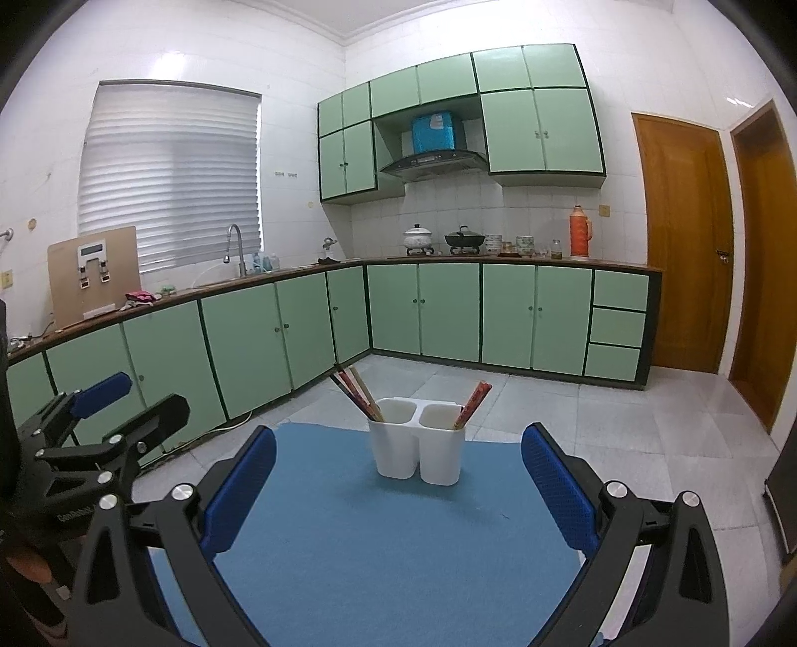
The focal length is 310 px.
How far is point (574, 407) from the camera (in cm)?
149.1
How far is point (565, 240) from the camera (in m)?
2.002
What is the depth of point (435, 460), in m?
0.437
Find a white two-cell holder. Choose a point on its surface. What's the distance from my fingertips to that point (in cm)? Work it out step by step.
Where the fingertips would meet: pixel (401, 423), depth ≈ 12.9 cm
White two-cell holder: pixel (416, 432), depth ≈ 42.8 cm
Forward = object depth - fingertip depth = 42.8 - 12.9 = 29.9 cm
Right of the fingertips ≈ 2.4 cm
Down from the fingertips ≈ 9.7 cm
Straight-line distance = √(forward² + right² + down²) = √(29.9² + 2.4² + 9.7²) = 31.5 cm
